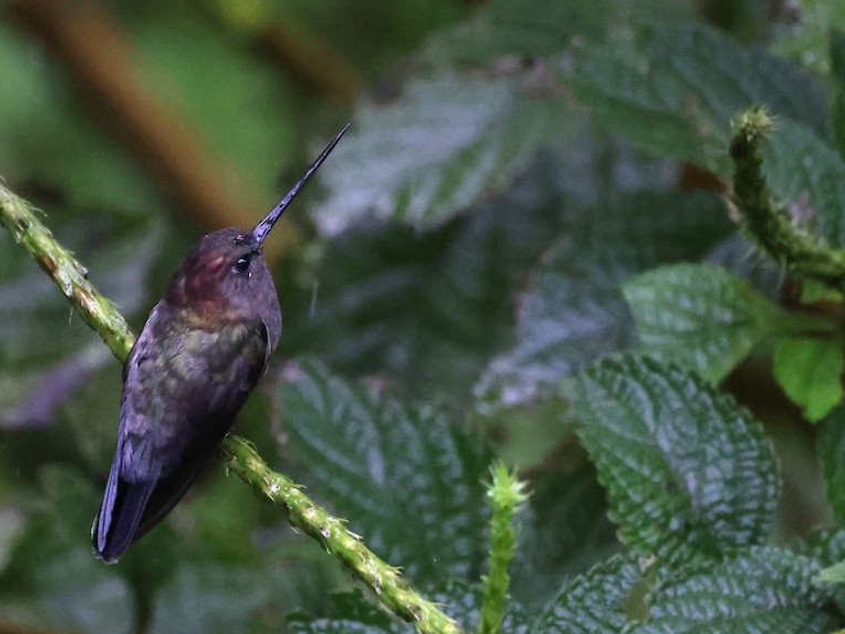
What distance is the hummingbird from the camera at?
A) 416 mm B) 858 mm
A
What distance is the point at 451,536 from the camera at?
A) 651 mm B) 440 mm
B
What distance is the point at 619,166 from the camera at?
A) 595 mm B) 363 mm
A
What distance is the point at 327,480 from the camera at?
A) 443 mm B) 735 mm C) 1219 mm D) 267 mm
A
